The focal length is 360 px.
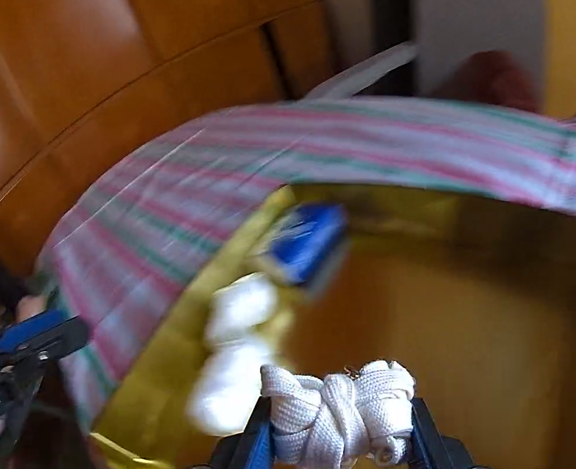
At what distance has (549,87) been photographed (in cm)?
65.7

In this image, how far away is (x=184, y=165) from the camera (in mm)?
627

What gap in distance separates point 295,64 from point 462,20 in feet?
2.048

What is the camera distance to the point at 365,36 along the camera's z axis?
125.1 cm

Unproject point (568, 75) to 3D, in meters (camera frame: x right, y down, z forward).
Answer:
(0.623, -0.427, 0.604)

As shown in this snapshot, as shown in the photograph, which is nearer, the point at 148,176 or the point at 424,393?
the point at 424,393

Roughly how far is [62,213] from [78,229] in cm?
27.4

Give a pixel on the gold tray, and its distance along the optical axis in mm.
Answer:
(459, 312), 219 mm

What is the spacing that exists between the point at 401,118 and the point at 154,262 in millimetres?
370

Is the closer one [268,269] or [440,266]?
[440,266]

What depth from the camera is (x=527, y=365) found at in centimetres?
17.2

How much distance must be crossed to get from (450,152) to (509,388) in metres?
0.279

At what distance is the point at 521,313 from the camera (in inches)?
7.89

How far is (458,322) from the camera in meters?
0.215

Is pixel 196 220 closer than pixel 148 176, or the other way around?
pixel 196 220

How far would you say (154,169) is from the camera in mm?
684

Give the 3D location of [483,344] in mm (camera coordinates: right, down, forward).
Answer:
(123, 66, 195)

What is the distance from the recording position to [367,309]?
0.817ft
